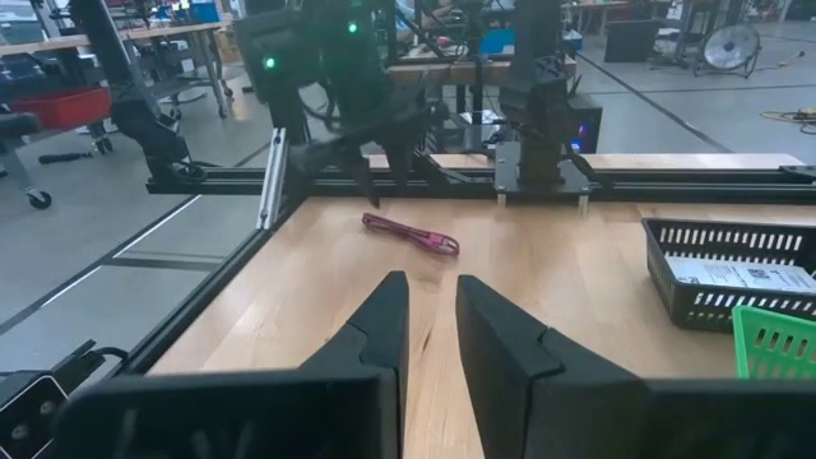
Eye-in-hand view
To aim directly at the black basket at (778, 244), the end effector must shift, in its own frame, down.
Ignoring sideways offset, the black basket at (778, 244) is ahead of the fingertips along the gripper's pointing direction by 250 mm.
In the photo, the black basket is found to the right of the gripper.
